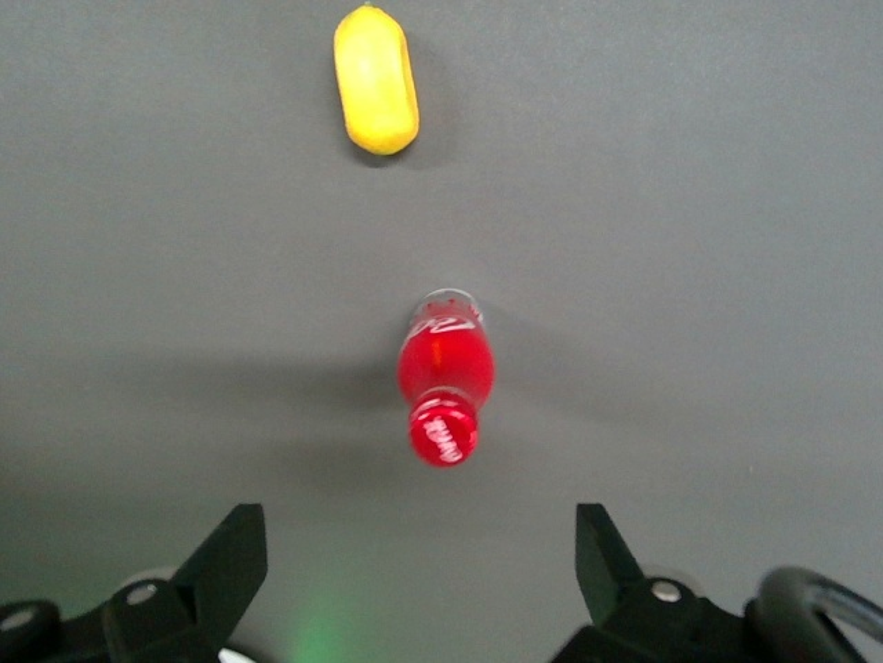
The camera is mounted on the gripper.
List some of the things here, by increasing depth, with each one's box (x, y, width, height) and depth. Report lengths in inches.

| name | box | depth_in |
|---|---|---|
| red soda bottle | [397, 289, 97, 178] | 9.7 |
| yellow plastic fruit | [334, 4, 85, 151] | 11.8 |

